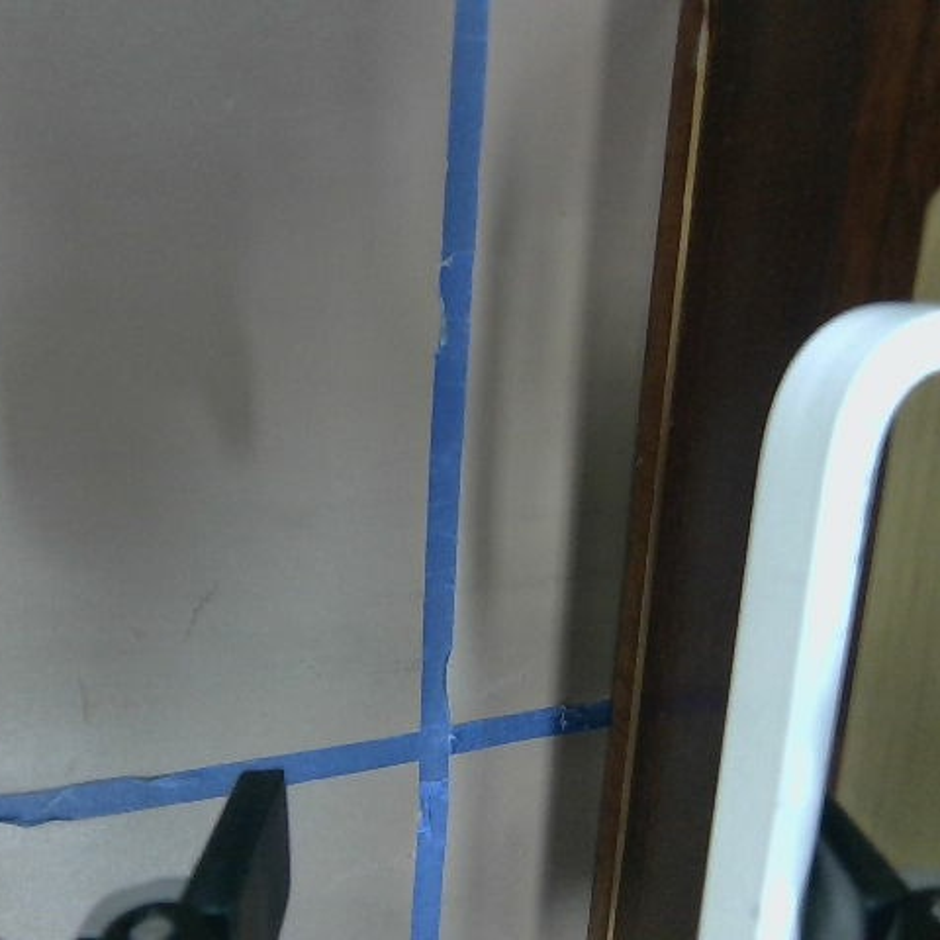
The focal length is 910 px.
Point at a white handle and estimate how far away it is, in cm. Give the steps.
Position in the image: (843, 390)
Edges: (709, 851), (938, 306)
Span in the image = √((938 - 709)² + (851 - 306)²) = 591 px
True span ≈ 9.1 cm
Depth = focal length · true span / span in the image = 910 · 9.1 / 591 = 14.0 cm
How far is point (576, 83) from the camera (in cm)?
25.4
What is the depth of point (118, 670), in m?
0.243
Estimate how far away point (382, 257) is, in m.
0.245
